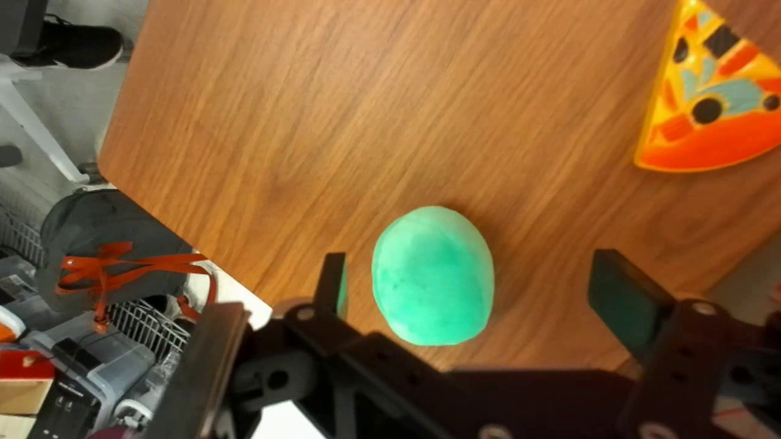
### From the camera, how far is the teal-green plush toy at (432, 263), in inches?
It's about 8.3 in away.

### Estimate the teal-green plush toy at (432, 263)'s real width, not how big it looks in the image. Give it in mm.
Around 60 mm across.

